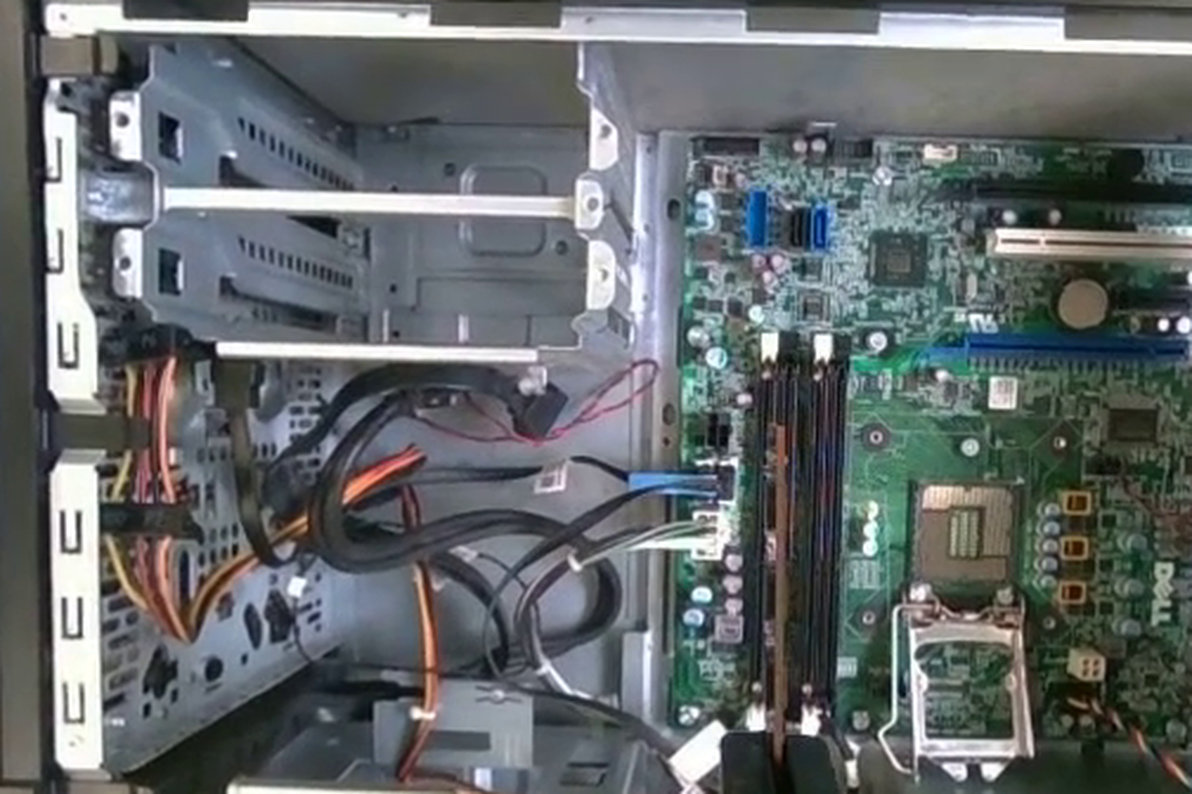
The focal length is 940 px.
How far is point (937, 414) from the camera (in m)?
0.379
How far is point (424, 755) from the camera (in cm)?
34.6
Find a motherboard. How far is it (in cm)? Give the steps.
Pixel: (963, 395)
Endpoints: (986, 737), (1010, 144)
Size in pixels = √((1010 − 986)² + (737 − 144)²) = 593 px
Real size ≈ 24.0 cm
Depth = focal length × real size ÷ size in pixels = 940 × 24.0 ÷ 593 = 38.0 cm
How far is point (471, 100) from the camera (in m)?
0.337
